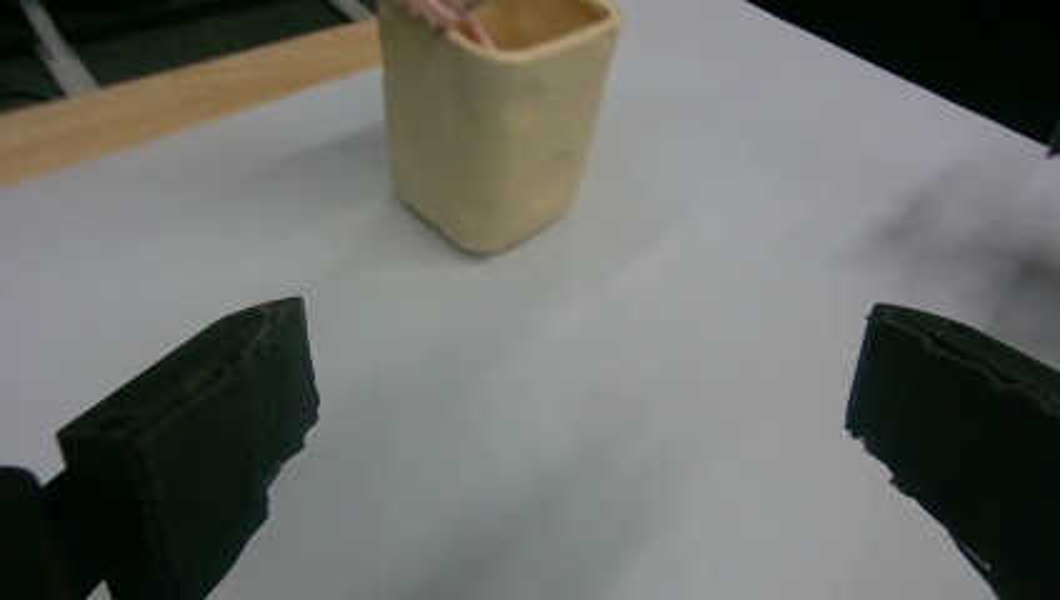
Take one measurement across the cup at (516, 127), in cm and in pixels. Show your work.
Real size ≈ 9.9 cm
Edges: (386, 127), (596, 127)
Apparent size = 596 − 386 = 210 px
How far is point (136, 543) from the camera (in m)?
0.055
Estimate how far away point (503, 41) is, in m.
0.275
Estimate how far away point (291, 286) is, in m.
0.253
